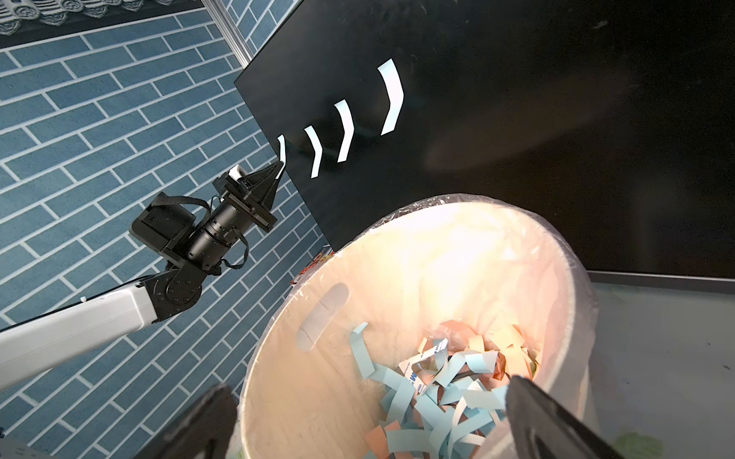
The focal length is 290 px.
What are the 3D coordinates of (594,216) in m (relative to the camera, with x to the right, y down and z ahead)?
(0.208, -0.012, 0.266)

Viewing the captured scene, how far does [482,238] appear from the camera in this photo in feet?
0.960

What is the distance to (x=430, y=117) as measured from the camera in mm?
305

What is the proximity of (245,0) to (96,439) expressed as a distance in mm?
1024

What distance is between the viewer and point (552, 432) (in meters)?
0.069

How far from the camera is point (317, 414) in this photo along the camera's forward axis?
0.292 m

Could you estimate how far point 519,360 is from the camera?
1.022 ft

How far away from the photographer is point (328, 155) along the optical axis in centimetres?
43.9

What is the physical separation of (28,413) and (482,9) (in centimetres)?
91.5

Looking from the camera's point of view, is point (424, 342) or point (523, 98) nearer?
point (523, 98)

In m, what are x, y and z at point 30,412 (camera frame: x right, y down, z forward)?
(-0.630, 0.318, 0.518)

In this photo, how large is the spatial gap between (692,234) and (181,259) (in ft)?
1.833

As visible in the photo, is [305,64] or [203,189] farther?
[203,189]

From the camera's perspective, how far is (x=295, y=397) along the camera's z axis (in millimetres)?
279

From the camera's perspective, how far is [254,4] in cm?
75.1

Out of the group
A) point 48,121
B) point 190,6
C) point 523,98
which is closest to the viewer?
point 523,98

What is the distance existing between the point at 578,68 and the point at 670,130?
7.4 centimetres

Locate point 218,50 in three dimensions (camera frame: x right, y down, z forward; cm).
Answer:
(-42.9, -48.0, 80.8)

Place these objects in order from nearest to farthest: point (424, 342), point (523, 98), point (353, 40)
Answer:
point (523, 98), point (353, 40), point (424, 342)

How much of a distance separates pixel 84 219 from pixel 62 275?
0.111 metres

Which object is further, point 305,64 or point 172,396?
point 172,396

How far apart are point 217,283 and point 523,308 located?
0.732 m

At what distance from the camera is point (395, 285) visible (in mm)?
368
